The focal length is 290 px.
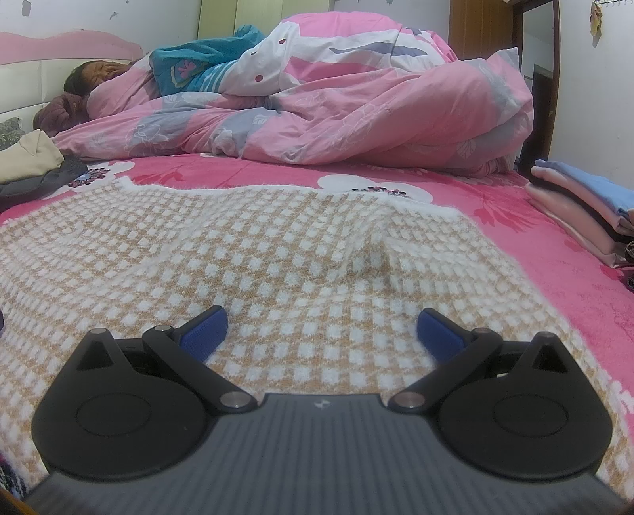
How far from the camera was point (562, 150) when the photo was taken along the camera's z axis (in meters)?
1.37

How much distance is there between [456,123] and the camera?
0.48 m

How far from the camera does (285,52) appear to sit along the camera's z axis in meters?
0.66

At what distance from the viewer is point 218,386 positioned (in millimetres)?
61

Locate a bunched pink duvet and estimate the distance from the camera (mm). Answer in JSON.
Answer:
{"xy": [356, 106], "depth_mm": 553}

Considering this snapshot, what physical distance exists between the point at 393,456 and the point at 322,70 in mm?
774

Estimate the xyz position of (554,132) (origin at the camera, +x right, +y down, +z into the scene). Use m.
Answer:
(1.584, -0.814, 1.431)

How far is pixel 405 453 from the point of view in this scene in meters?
0.04

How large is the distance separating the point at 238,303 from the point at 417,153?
0.51 meters

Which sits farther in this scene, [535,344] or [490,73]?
[490,73]

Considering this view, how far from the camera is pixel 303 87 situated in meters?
0.65

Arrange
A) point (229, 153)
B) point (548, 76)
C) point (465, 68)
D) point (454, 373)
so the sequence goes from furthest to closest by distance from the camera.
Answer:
point (548, 76), point (229, 153), point (465, 68), point (454, 373)

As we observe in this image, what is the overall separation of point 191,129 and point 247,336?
693 mm

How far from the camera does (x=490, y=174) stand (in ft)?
2.33

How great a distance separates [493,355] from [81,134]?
2.938ft

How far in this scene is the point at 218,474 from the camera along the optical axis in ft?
0.12

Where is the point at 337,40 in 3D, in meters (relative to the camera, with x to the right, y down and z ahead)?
(0.041, -0.562, 0.640)

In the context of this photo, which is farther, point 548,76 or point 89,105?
point 548,76
